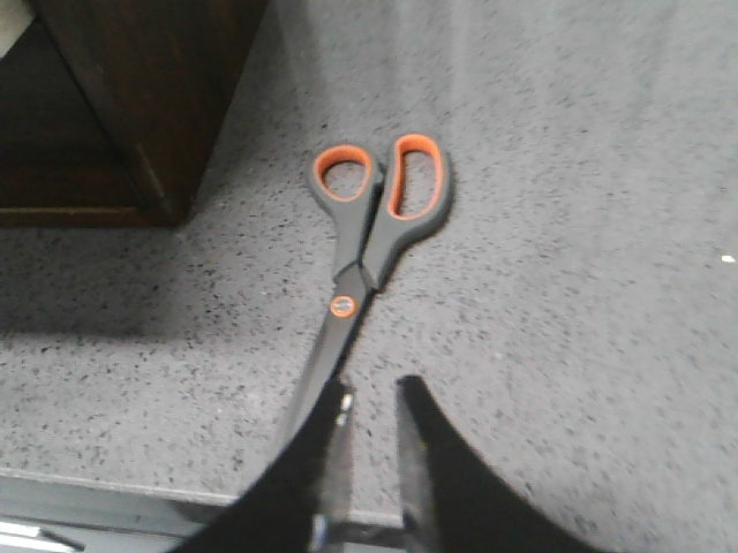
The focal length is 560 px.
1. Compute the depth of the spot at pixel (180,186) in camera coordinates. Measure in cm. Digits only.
29.2
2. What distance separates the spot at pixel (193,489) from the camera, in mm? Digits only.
215
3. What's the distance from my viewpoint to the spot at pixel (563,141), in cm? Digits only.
31.6
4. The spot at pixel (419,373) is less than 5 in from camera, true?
No.
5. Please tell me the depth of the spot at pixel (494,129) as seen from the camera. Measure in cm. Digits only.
32.6
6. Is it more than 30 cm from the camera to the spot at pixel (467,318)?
No.
